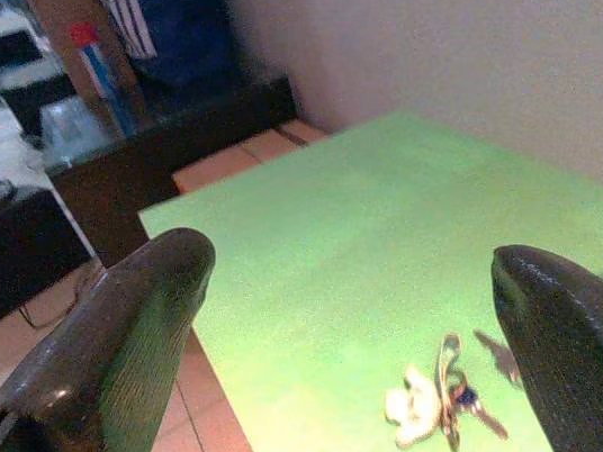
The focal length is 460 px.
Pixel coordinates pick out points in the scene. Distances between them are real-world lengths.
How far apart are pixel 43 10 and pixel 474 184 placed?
1.02m

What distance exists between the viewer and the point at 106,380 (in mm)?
63

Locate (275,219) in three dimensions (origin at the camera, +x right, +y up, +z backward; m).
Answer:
(-0.032, 0.007, -0.558)

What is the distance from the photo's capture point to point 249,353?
1.320 ft

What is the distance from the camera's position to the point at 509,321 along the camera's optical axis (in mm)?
92

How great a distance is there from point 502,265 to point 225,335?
0.36 meters

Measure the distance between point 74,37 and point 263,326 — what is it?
949mm

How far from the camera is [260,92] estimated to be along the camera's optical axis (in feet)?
3.20

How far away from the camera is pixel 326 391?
0.36 m

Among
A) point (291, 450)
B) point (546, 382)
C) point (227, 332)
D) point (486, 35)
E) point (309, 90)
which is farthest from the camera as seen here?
point (309, 90)

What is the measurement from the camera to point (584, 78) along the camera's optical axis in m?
0.45

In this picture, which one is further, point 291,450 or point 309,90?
point 309,90

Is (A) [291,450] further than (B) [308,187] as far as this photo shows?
No

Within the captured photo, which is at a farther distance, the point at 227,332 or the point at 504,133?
the point at 504,133

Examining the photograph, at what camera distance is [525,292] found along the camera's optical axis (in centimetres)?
8.6

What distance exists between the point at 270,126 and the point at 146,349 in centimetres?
98.1

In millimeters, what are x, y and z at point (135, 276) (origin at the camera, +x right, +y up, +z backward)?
(-28, -9, -78)

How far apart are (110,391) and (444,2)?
60.9 centimetres

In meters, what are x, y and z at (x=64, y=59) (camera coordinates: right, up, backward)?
(-0.560, 0.395, -1.086)

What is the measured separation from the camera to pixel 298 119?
104.0 centimetres

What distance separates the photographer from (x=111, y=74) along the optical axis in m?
1.13

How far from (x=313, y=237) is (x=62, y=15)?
2.984 feet

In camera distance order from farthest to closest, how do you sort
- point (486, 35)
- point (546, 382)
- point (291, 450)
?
point (486, 35), point (291, 450), point (546, 382)
